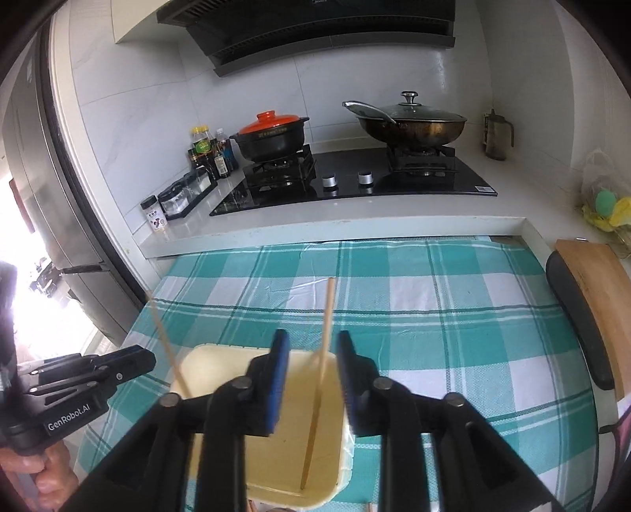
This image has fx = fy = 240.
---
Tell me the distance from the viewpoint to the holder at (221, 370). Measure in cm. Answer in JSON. {"answer_cm": 21.3}
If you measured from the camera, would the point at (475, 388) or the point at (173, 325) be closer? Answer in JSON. {"answer": "point at (475, 388)"}
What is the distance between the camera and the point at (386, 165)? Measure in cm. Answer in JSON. {"answer_cm": 64.2}
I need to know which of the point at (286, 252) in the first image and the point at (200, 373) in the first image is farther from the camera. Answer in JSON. {"answer": "point at (286, 252) in the first image"}
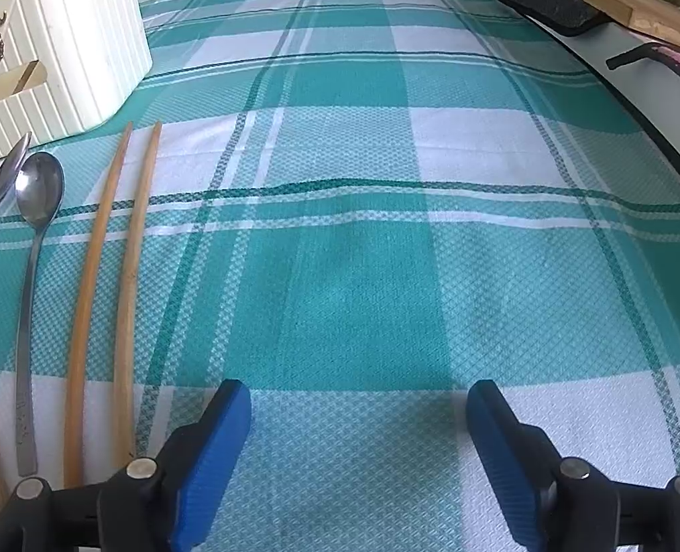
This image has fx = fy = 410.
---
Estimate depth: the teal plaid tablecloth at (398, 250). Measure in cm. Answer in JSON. {"answer_cm": 15.7}
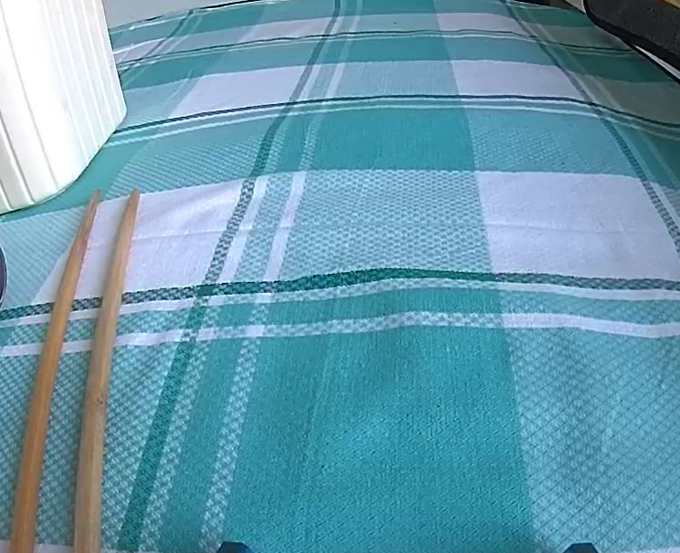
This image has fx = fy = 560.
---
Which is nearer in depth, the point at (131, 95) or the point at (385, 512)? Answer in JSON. {"answer": "point at (385, 512)"}
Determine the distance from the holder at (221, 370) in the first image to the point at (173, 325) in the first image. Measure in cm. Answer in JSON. {"answer_cm": 27.7}
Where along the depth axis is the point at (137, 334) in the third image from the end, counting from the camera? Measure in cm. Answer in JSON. {"answer_cm": 41.6}
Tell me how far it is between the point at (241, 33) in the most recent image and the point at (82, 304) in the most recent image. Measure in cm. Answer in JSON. {"answer_cm": 39.1}
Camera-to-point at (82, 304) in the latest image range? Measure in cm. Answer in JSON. {"answer_cm": 19.8}
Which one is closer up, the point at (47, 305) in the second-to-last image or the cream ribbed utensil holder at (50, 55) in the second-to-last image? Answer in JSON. {"answer": "point at (47, 305) in the second-to-last image"}
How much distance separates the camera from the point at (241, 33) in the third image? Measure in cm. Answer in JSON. {"answer_cm": 50.3}
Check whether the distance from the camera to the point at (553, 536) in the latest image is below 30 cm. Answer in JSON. {"answer": true}
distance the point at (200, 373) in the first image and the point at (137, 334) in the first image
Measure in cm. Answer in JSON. {"answer_cm": 34.2}
